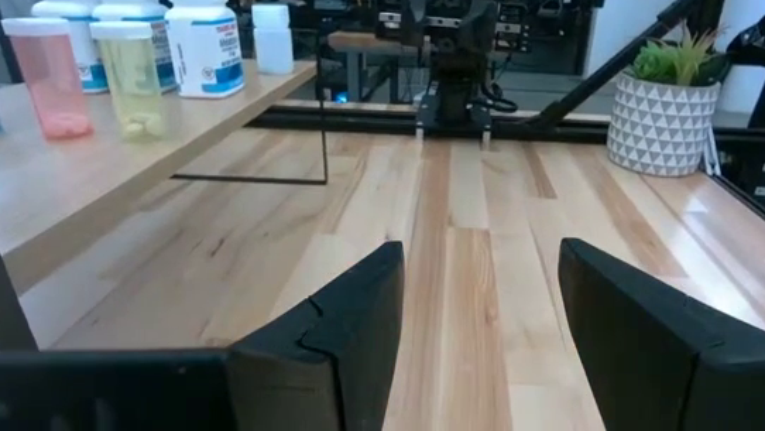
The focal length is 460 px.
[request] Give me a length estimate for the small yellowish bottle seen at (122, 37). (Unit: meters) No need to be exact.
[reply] Around 0.06 m.
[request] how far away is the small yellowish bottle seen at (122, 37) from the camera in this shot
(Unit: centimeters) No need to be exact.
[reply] Around 23 cm.
